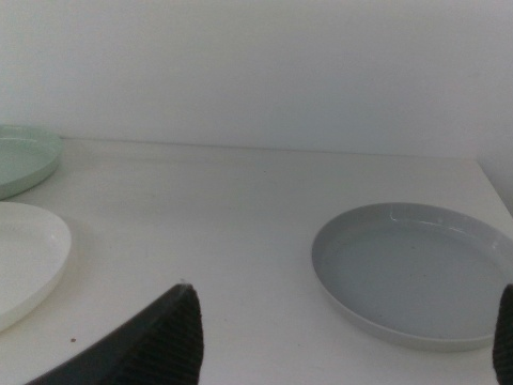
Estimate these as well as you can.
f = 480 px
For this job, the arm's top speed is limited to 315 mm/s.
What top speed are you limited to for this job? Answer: My arm's top speed is limited to 315 mm/s.
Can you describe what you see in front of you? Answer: I see a white surface with a pale green dish and a white dish at the left edge, a grey plate on the right, a plain pale wall behind, and my dark gripper fingers at the bottom corners.
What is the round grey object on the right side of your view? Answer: It is a shallow grey plate with a raised rim.
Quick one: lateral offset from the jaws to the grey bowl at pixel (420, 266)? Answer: 7.6 centimeters to the right
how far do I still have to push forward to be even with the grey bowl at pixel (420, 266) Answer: 27.2 centimeters
